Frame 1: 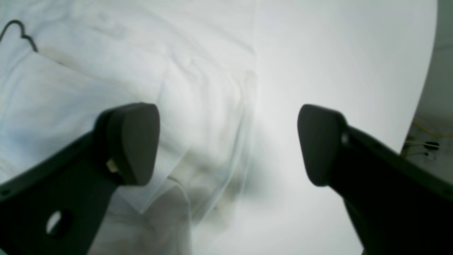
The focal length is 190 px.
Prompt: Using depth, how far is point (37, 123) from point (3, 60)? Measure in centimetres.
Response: 6.4

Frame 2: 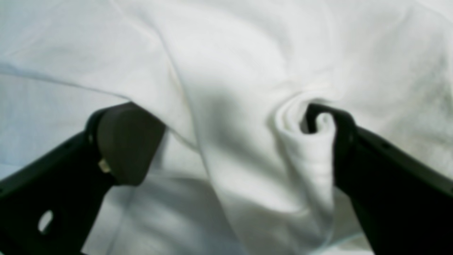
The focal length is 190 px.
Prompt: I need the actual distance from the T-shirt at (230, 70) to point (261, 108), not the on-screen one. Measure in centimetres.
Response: 2.4

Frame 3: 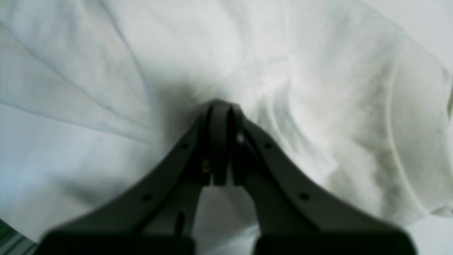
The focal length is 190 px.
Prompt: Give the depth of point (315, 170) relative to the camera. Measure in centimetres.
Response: 13.9

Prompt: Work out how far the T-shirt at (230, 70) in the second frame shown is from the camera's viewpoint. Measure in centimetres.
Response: 9.4

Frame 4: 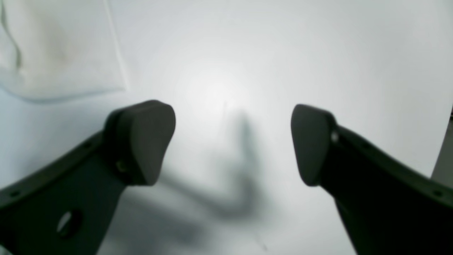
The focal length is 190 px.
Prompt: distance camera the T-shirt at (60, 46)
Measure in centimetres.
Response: 14.2

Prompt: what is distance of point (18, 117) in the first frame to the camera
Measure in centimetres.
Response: 16.0

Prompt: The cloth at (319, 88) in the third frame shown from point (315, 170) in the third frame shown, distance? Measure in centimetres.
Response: 5.9

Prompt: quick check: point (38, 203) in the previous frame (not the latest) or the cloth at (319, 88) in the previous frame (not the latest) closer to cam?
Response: cloth at (319, 88) in the previous frame (not the latest)

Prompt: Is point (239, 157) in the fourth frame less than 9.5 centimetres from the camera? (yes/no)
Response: no

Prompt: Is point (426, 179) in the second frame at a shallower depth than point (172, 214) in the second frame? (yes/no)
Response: yes

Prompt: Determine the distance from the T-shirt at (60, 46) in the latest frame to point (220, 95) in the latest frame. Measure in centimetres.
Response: 12.5

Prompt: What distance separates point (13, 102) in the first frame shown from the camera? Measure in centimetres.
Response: 16.1

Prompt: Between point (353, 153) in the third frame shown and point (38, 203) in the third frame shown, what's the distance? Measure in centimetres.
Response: 25.9

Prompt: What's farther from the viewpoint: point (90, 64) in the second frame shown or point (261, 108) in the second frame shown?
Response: point (90, 64) in the second frame shown

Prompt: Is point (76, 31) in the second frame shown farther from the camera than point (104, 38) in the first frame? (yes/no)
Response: no

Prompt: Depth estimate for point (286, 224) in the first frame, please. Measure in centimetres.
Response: 23.0

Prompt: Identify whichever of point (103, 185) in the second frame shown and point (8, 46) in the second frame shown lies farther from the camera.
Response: point (8, 46) in the second frame shown

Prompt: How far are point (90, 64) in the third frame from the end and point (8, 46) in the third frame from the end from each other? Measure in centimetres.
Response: 8.2

